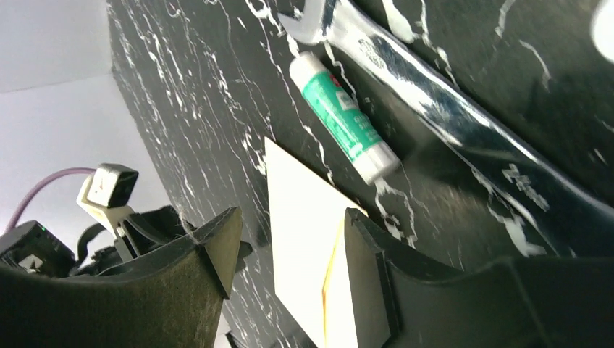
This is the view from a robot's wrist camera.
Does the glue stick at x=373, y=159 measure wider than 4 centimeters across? no
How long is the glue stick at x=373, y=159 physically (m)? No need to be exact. It's 0.08 meters long.
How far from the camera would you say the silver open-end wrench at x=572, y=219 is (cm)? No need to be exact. The silver open-end wrench at x=572, y=219 sits about 10 centimeters away.
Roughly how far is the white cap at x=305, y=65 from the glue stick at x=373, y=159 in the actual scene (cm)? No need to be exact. Somewhere around 6 centimeters.
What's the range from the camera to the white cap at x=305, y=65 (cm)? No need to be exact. The white cap at x=305, y=65 sits about 17 centimeters away.
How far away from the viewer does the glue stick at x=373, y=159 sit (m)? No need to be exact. Estimated at 0.15 meters.
